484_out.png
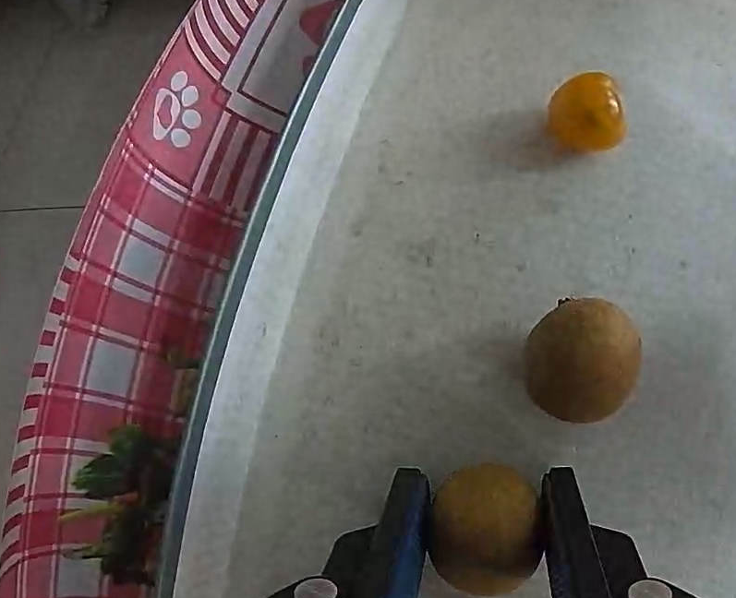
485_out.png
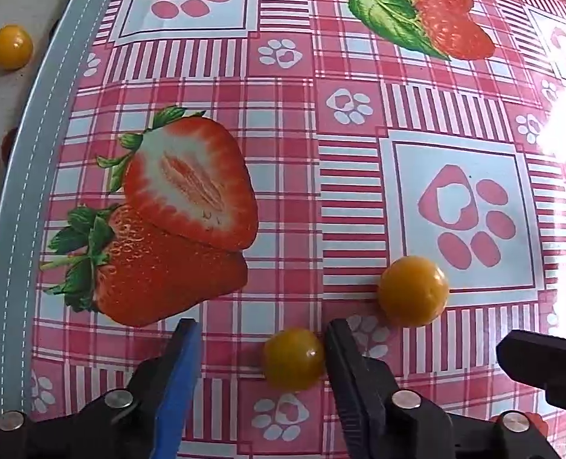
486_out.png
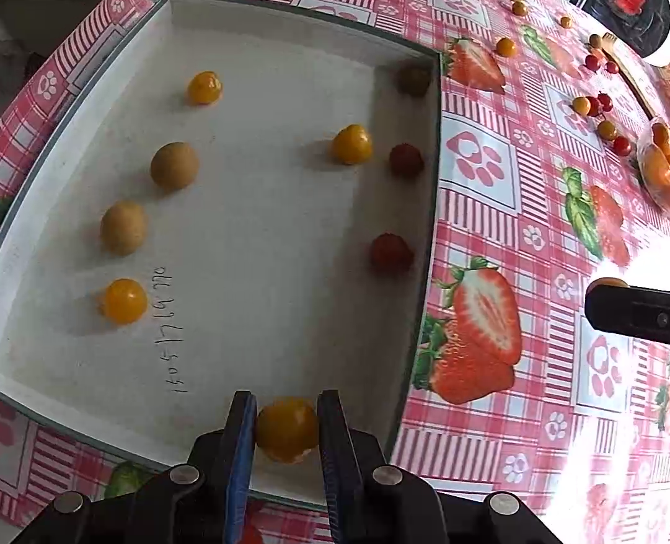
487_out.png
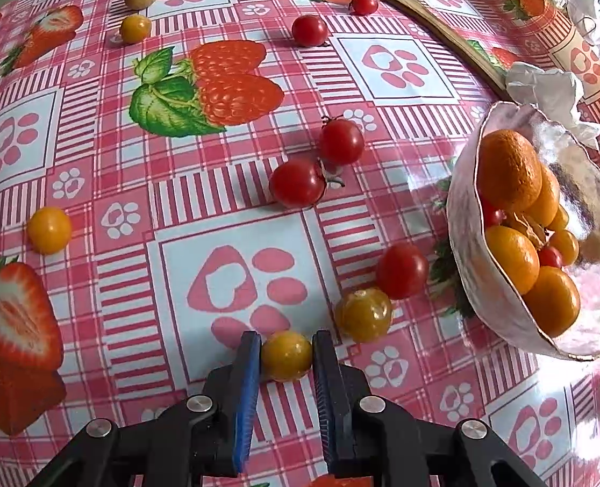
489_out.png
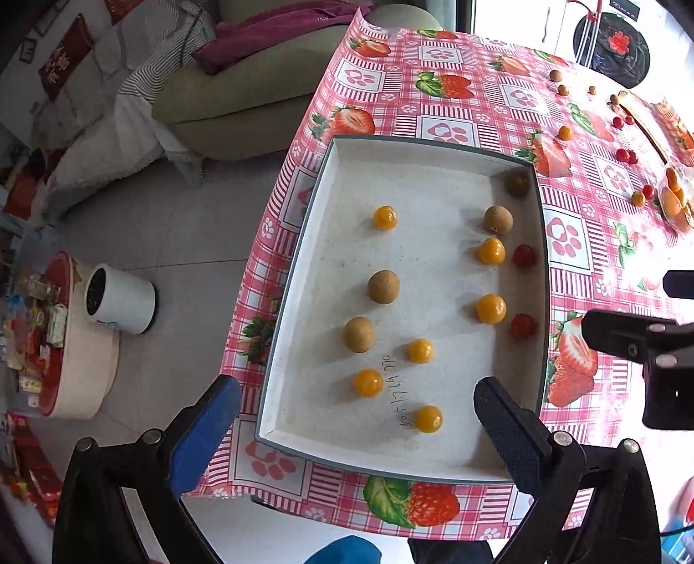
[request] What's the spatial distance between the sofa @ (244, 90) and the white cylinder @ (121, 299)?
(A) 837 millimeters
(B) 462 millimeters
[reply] (A) 837 millimeters
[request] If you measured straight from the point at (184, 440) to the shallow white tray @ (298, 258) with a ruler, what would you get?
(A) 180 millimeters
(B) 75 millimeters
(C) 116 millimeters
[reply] (A) 180 millimeters
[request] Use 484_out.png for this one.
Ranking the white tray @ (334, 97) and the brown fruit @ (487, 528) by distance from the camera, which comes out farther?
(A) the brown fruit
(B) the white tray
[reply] (B) the white tray
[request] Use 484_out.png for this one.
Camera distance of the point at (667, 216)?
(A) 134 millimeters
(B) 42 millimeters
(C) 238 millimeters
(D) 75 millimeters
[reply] (A) 134 millimeters
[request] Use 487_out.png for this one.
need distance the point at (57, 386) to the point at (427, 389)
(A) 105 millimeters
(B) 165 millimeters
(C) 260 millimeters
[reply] (B) 165 millimeters
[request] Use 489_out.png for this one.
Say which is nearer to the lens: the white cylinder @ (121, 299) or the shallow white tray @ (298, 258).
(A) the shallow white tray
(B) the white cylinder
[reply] (A) the shallow white tray
